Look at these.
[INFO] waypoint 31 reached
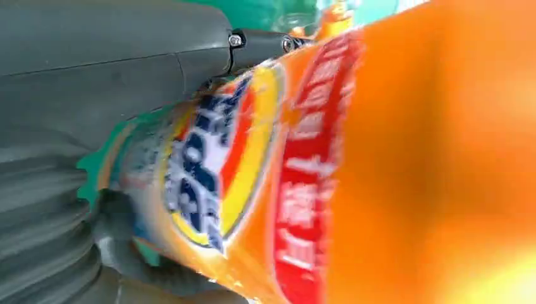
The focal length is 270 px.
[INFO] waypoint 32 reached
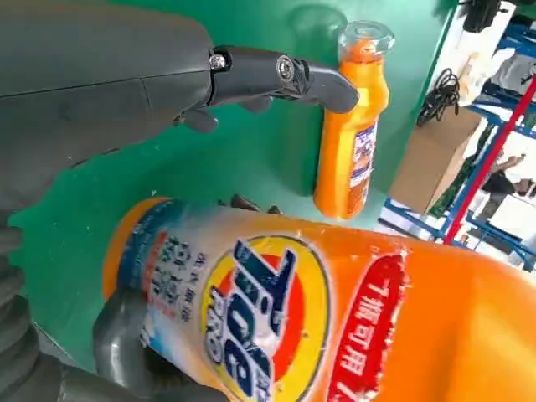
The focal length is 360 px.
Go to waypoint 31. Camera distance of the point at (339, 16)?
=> 0.414 meters.
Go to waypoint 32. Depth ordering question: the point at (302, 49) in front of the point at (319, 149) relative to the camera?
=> Yep.
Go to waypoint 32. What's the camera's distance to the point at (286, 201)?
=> 0.565 meters.
